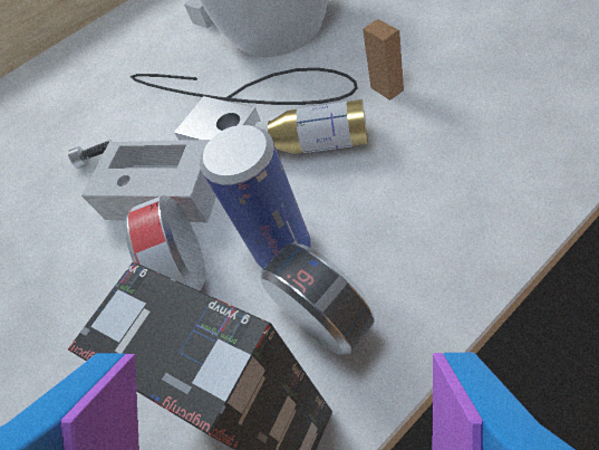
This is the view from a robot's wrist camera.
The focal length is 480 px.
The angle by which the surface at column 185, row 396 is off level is 0 degrees.
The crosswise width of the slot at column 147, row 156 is 3.0 cm.
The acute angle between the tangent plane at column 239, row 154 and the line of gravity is 90 degrees.
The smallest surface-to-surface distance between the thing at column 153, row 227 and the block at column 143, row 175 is 0.9 cm.
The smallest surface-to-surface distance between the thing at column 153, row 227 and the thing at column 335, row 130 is 10.0 cm.
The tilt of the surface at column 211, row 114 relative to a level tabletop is 0 degrees.
